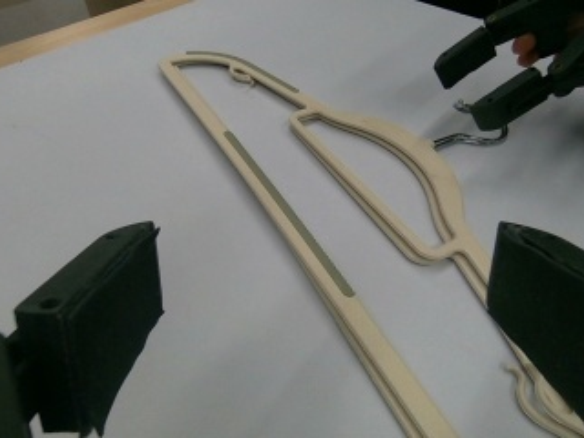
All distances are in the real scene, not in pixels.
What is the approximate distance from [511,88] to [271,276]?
175mm

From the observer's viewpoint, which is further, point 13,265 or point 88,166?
point 88,166

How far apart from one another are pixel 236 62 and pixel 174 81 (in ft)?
0.190

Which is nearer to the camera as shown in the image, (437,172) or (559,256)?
(559,256)

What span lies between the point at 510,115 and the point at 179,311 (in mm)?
221

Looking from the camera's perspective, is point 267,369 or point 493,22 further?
point 493,22

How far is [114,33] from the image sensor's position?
396mm

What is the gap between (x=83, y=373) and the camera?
64 mm

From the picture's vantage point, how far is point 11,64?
0.383m

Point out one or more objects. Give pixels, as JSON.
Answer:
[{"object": "hanger", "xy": [289, 205]}]

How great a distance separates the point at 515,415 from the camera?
166 millimetres

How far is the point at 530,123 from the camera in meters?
0.311

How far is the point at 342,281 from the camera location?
0.669 ft

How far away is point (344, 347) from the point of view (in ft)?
0.597

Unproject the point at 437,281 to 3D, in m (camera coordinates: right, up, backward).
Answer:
(0.076, -0.033, -0.209)

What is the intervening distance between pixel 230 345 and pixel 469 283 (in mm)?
127

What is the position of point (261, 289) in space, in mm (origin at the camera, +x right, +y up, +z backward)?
(-15, -36, -201)

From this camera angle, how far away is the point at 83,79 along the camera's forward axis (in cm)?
33.4
